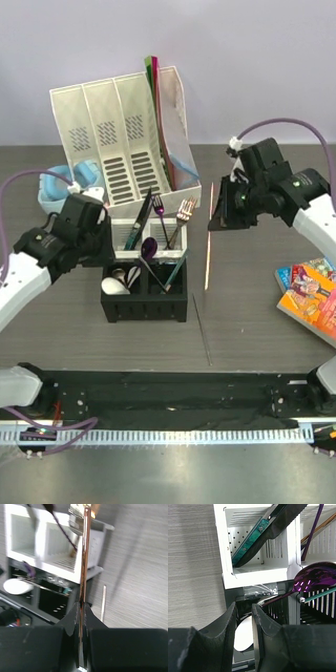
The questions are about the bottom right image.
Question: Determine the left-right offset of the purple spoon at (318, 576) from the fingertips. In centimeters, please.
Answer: 8.0 centimeters to the right

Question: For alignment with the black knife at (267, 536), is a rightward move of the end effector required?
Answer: yes

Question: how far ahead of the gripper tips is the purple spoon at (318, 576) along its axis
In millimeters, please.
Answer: about 24 millimeters

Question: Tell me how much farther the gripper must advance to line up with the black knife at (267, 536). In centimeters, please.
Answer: about 9.6 centimeters

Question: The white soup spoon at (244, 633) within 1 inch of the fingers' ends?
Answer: no

